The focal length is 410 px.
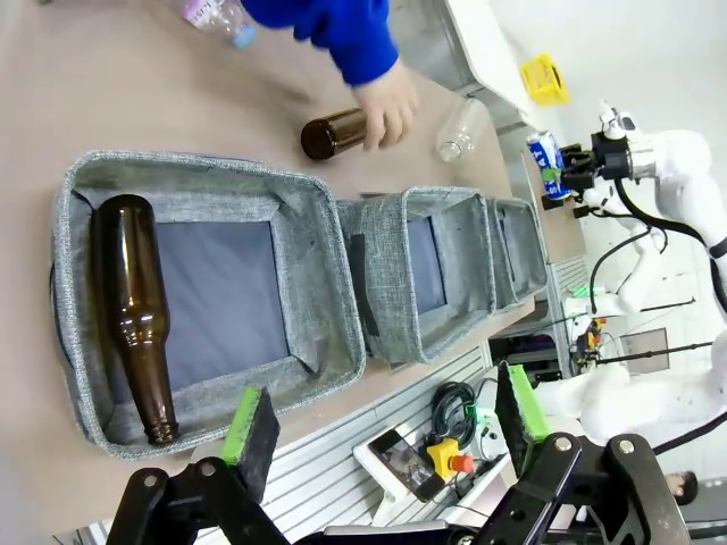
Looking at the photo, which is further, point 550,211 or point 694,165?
point 550,211

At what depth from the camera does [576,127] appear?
2705mm

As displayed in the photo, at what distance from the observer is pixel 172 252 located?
36.0 cm

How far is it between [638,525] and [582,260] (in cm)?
269.2

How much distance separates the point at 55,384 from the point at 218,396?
0.515ft

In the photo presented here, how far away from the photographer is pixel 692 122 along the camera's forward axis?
2167 mm

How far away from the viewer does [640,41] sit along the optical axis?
5.981 feet

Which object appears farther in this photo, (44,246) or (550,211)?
(550,211)

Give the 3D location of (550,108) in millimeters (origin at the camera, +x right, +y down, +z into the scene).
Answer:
(1146, -1048, 2208)

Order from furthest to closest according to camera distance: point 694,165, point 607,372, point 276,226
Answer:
1. point 607,372
2. point 694,165
3. point 276,226

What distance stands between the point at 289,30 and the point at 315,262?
372 millimetres

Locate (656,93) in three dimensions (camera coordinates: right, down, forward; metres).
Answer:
(2.074, -1.316, 2.186)

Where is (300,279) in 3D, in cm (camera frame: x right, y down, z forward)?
(-7.3, 0.1, 47.0)

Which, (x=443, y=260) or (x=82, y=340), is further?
(x=443, y=260)

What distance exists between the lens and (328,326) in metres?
0.468

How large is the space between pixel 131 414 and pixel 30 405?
0.092m

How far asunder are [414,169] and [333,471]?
548 millimetres

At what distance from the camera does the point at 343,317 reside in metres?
0.444

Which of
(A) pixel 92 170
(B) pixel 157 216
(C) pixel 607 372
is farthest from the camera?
(C) pixel 607 372

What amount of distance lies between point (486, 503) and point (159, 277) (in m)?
0.931

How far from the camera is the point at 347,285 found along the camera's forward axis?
439mm

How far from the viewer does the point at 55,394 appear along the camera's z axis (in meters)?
0.259

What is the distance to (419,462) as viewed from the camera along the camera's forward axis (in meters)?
0.699
